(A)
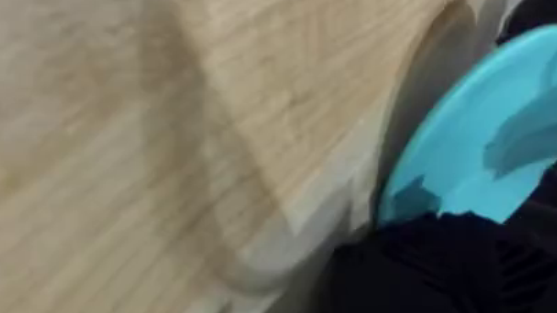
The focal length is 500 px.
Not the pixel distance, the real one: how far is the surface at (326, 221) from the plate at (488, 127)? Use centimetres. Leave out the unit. 7.9
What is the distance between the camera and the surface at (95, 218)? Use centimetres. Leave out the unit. 7.2
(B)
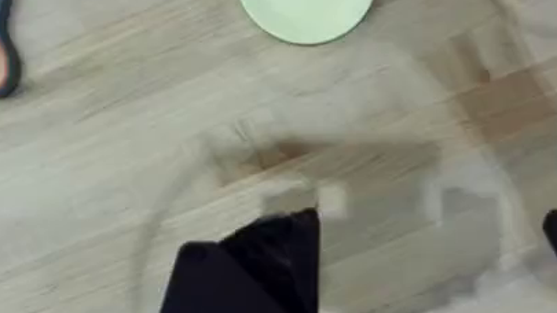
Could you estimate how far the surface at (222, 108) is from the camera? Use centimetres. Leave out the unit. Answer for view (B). 41.5
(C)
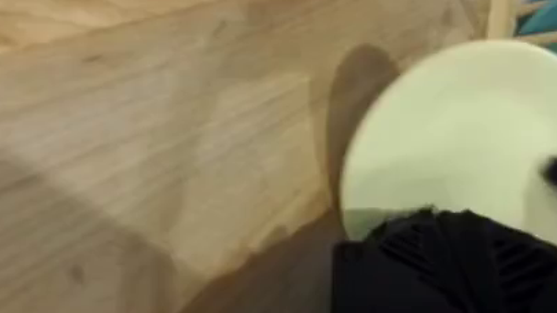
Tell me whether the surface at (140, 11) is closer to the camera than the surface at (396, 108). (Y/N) Y
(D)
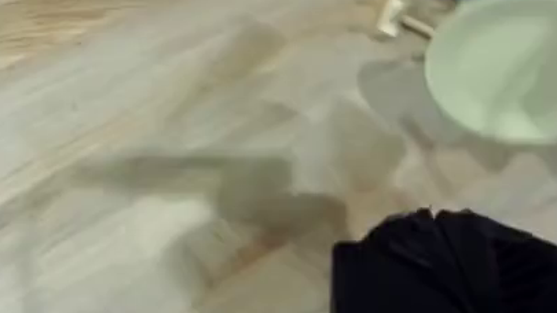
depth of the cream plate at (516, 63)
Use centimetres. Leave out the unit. 28.6
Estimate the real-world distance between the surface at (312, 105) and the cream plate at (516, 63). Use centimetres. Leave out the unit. 18.7
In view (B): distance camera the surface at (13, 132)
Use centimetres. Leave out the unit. 42.3
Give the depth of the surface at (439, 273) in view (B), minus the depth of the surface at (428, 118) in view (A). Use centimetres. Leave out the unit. 22.7
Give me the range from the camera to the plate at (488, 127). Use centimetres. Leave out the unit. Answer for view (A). 18.0
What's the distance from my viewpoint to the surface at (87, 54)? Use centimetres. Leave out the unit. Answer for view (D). 41.2
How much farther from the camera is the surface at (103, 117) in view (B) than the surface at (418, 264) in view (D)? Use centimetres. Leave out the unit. 26.2
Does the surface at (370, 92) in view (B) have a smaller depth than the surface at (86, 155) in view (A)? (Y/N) N
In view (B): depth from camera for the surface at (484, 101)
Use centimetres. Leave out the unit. 40.3
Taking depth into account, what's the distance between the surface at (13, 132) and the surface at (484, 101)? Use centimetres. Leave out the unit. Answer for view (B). 38.3
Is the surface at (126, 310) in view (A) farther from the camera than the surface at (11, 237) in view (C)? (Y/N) N
